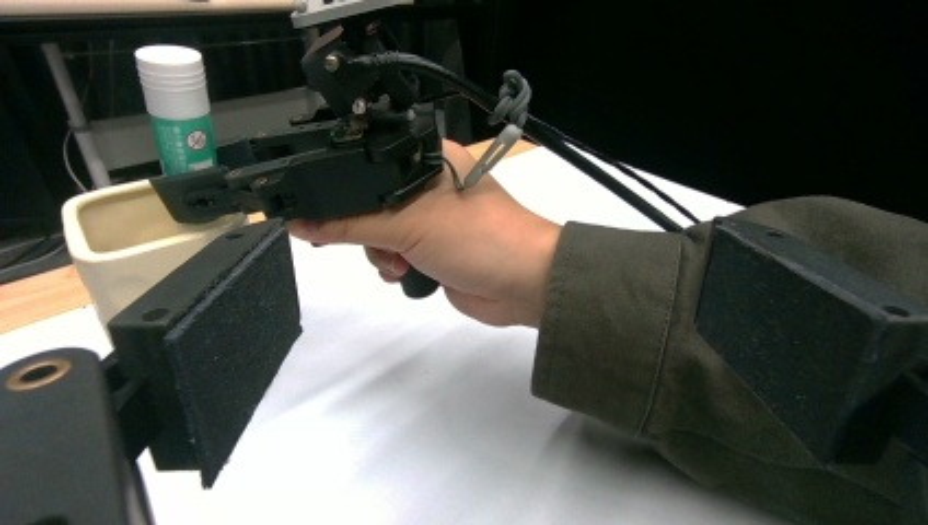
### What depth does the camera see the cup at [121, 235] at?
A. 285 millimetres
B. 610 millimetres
A.

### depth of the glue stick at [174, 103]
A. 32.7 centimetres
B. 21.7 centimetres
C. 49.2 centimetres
B.

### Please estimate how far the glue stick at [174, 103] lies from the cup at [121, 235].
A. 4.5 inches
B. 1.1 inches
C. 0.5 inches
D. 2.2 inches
A.

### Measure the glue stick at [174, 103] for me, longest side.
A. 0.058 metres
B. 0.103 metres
A.

